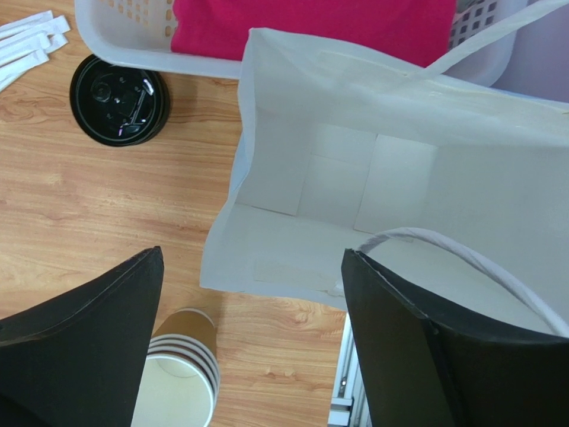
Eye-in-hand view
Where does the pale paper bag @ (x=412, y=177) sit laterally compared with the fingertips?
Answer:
Right 7.0 inches
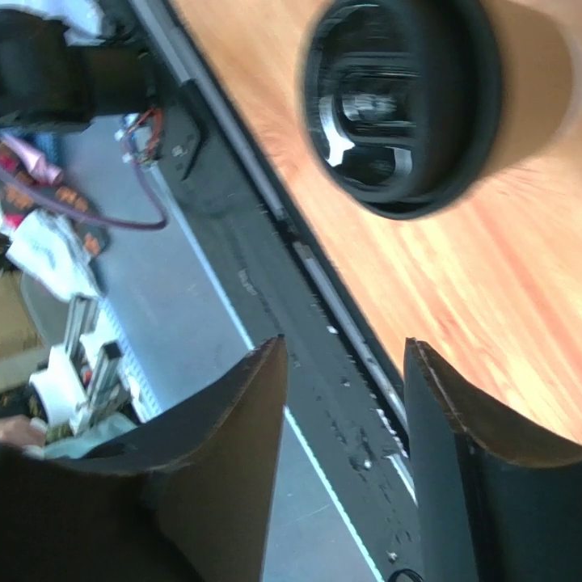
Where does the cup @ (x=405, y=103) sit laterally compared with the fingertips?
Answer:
Right 0.8 inches
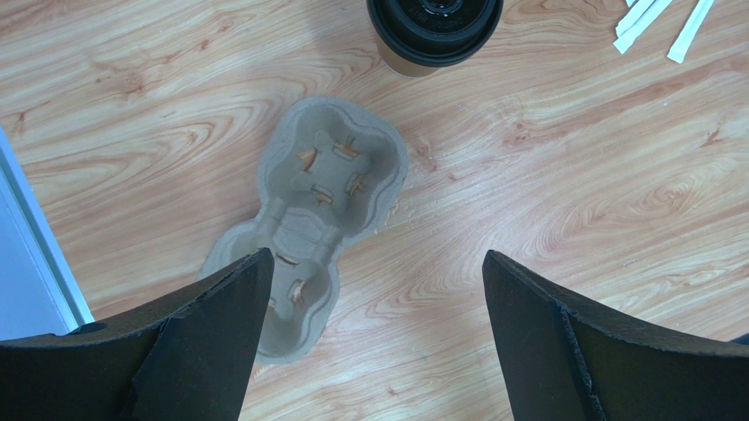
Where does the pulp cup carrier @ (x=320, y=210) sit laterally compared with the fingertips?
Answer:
Left 1.9 inches
